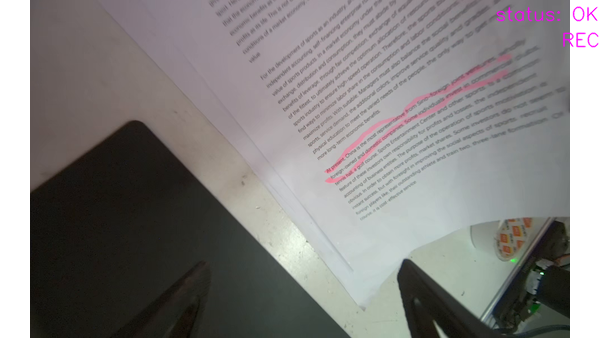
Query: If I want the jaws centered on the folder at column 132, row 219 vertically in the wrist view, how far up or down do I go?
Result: Up 0.4 cm
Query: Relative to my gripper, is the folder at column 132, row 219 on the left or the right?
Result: Left
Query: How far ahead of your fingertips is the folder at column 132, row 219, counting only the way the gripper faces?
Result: 3.5 cm
